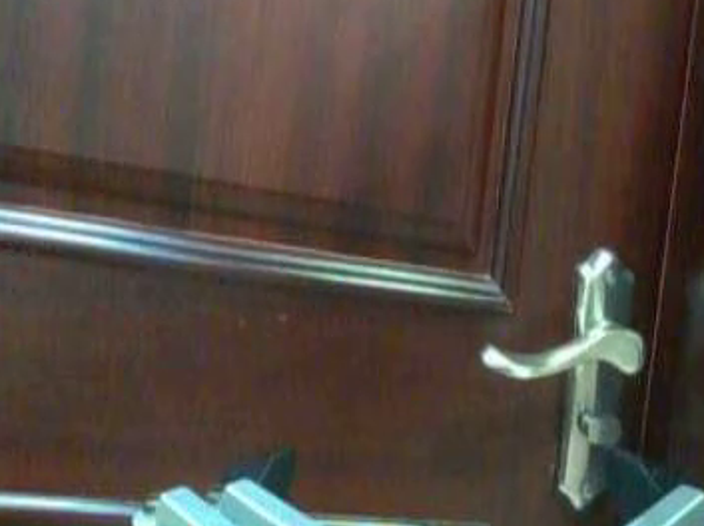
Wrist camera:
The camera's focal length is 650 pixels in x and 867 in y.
Operator: The point at column 224, row 188 is how far from the point at column 116, row 172, in centimeters? Number only.
Robot: 7.1
Operator: What distance separates the point at column 445, row 279 from the camera, in centimeters? Number only.
Robot: 49.0
Operator: what is distance of the point at column 38, row 499 to the camera
(Unit: centimeters) Number only.
Robot: 48.1
Operator: Let me know the depth of the point at column 346, row 353. (Unit: centimeters) Number only.
Robot: 48.9
